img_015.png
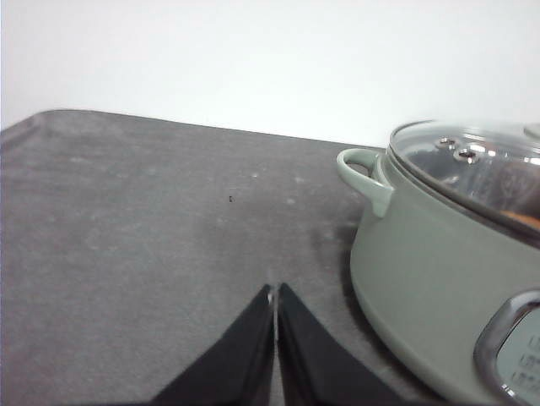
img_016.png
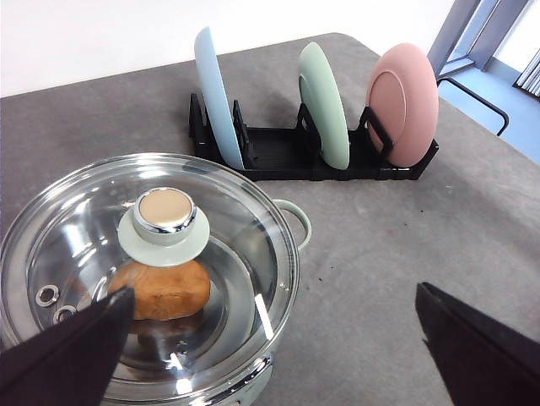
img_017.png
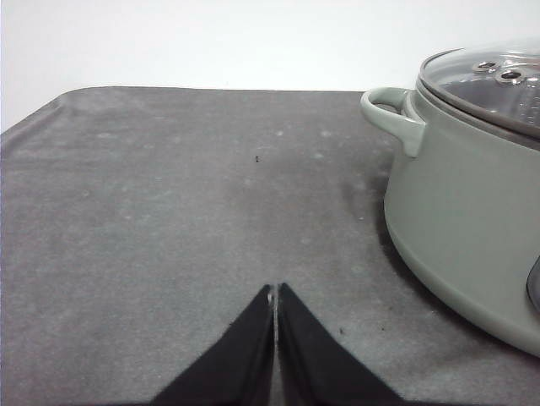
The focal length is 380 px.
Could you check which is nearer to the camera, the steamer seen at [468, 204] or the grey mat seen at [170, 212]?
Looks like the steamer.

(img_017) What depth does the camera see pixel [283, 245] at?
I'd say 33.1 centimeters.

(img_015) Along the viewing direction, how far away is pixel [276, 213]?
I'd say 46.4 centimeters.

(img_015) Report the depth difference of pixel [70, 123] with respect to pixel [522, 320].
It's 44.8 centimeters deeper.

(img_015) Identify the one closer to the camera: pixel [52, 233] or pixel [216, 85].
Pixel [52, 233], I think.

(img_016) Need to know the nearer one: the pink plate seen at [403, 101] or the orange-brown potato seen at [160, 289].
It looks like the orange-brown potato is nearer.

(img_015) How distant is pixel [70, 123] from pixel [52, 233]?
It comes to 34.5 centimeters.

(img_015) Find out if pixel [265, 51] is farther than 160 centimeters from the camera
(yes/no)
No.

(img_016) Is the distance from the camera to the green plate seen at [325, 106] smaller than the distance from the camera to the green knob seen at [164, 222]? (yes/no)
No.

